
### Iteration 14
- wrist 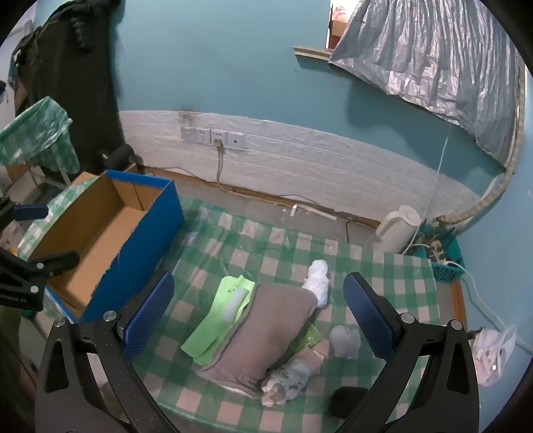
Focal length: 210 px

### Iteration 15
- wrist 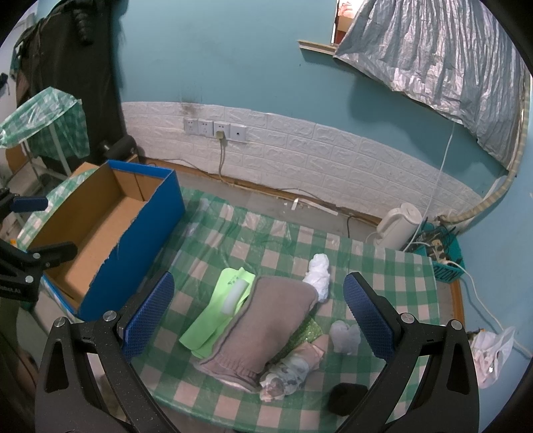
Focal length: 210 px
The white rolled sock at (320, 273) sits 33cm from the camera.
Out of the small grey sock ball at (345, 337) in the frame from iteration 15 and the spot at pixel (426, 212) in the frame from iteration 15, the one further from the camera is the spot at pixel (426, 212) in the frame from iteration 15.
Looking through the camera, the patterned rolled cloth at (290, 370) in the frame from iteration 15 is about 22cm away.
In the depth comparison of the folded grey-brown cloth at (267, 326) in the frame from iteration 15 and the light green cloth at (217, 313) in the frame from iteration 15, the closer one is the folded grey-brown cloth.
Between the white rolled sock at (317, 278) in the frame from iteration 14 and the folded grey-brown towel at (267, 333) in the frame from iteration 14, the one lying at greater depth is the white rolled sock.
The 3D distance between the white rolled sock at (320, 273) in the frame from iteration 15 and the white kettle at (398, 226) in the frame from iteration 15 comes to 61cm.
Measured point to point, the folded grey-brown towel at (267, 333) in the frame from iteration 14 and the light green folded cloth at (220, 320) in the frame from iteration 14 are 9cm apart.
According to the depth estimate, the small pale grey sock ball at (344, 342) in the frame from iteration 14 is 26cm from the camera.
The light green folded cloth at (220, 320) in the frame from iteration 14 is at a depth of 30cm.
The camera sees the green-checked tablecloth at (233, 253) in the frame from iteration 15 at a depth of 38cm.
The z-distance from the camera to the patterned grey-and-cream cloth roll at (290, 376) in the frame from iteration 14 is 21cm.
